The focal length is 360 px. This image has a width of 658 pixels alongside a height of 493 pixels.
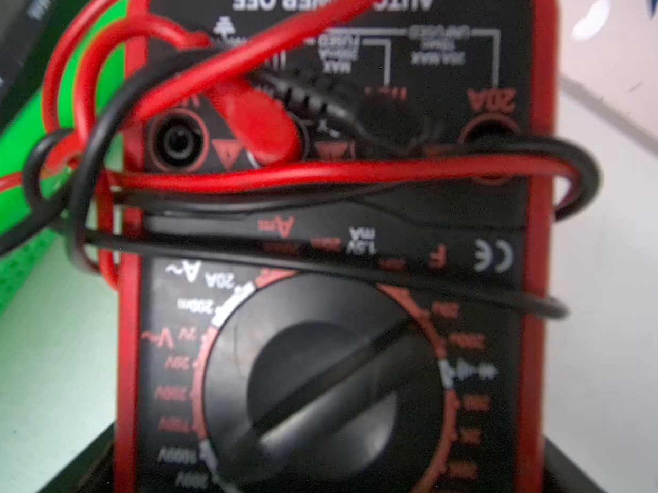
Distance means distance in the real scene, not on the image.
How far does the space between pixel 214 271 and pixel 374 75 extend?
0.04 meters

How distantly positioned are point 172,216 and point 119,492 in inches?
1.95

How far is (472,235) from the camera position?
2.48 inches

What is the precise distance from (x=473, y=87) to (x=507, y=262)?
2.9 cm

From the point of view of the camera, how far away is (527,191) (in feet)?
0.21

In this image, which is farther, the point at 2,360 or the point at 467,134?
the point at 2,360

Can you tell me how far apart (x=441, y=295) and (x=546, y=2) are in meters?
0.05

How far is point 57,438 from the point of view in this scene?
16.2cm

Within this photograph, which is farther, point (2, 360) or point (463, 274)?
point (2, 360)

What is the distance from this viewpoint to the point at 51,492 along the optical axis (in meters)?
0.07

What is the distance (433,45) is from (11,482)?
222 mm

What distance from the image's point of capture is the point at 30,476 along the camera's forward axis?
15.7 cm

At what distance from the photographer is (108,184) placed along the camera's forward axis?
0.201 ft

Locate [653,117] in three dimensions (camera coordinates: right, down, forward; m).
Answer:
(0.275, -0.103, 0.305)

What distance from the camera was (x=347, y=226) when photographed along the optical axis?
63 millimetres

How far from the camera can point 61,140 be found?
6.3 cm

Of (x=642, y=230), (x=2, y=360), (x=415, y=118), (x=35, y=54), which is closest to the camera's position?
(x=415, y=118)

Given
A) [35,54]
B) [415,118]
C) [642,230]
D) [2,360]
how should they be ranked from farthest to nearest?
[642,230]
[2,360]
[35,54]
[415,118]

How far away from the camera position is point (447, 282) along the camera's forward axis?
0.06 meters

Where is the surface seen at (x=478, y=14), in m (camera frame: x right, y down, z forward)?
(0.026, -0.038, 0.060)

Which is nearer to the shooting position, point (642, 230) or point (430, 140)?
point (430, 140)

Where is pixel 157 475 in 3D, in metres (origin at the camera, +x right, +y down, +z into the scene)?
(-0.032, 0.040, 0.068)
